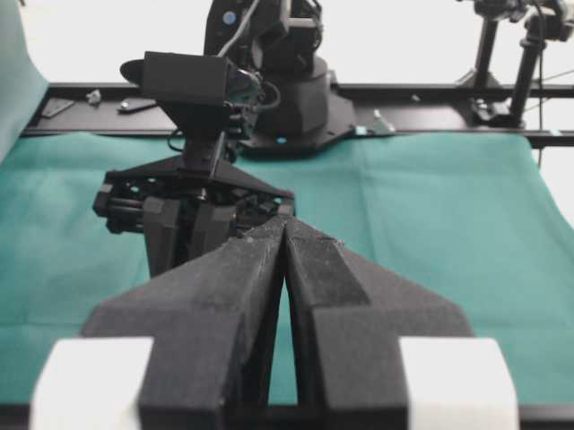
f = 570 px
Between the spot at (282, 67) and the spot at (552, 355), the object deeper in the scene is the spot at (282, 67).
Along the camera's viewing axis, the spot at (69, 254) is 53.8cm out.
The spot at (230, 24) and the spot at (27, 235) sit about 28.6cm from each other.
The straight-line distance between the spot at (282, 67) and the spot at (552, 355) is 43.8cm.
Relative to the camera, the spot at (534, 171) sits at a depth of 65.3cm.
